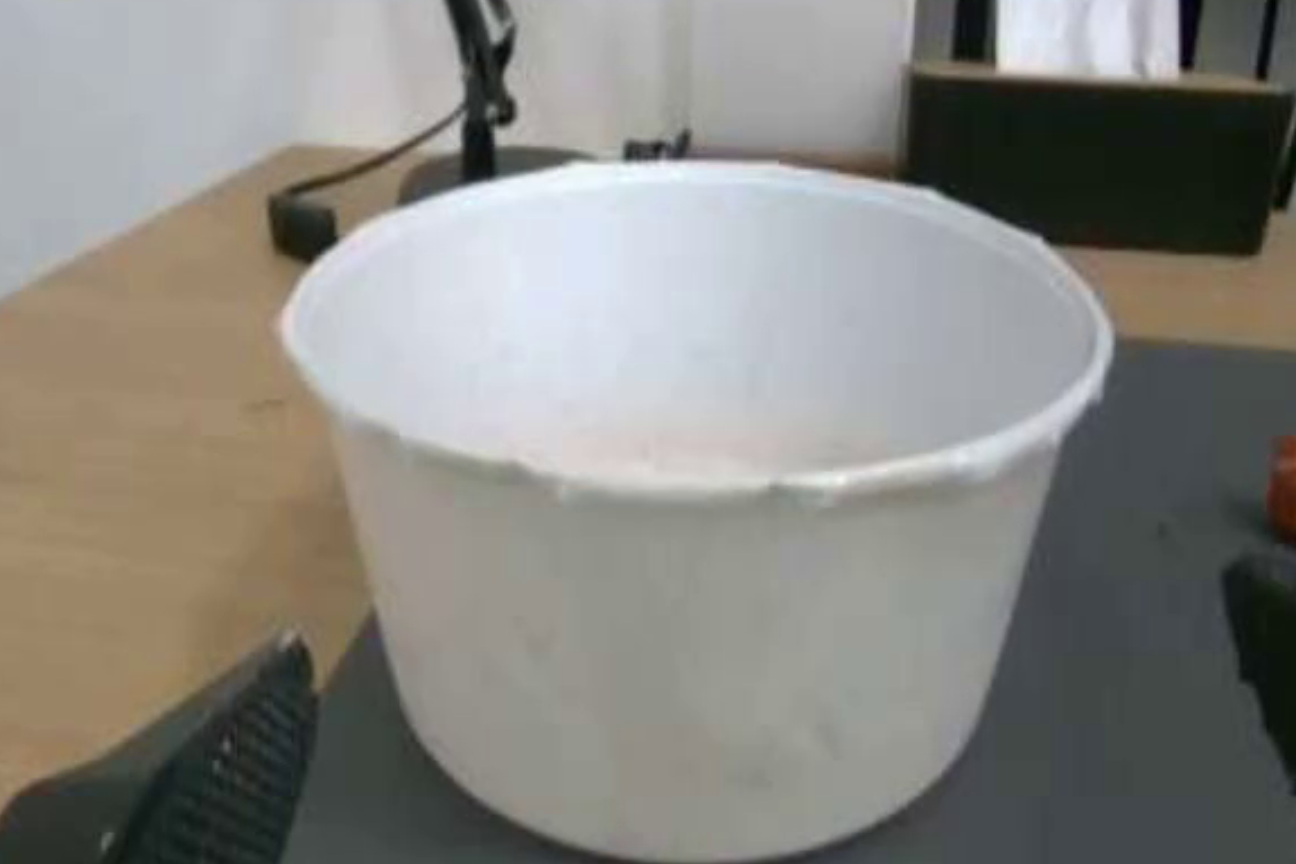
**narrower than 5in, the white container?**
no

**In this picture, how far from the camera is the white container in inches?**
approx. 18in

